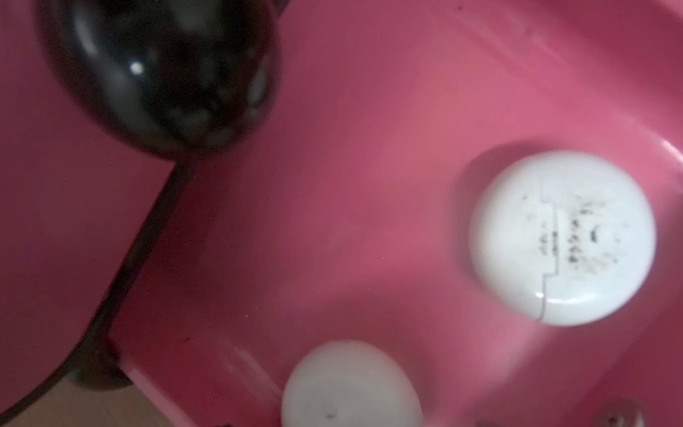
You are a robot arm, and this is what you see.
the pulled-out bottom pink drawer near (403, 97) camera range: 5.2 inches
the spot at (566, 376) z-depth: 4.2 inches
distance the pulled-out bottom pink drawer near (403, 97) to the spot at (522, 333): 3.7 inches
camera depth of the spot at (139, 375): 4.3 inches
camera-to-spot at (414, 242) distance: 5.0 inches
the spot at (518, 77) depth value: 4.8 inches
